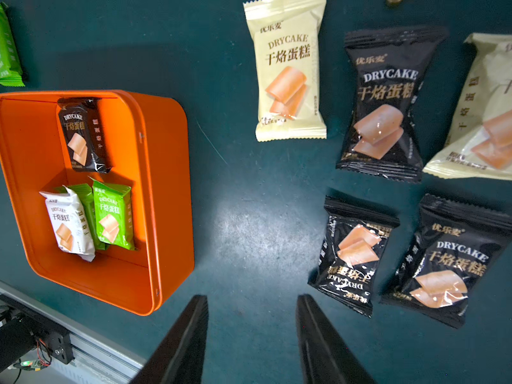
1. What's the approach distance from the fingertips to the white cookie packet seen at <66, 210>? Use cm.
14.2 centimeters
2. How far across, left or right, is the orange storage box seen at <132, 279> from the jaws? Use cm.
13.5 centimeters left
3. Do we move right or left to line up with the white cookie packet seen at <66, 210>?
Left
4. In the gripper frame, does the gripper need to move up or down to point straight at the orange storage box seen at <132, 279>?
Down
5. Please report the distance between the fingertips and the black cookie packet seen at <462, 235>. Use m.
0.147 meters
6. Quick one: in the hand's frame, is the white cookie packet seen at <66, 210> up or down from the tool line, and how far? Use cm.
4.0 centimeters down
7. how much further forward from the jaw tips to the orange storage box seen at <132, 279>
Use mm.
116 millimeters
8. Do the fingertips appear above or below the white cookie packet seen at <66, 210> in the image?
Below
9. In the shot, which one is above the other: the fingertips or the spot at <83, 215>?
The spot at <83, 215>
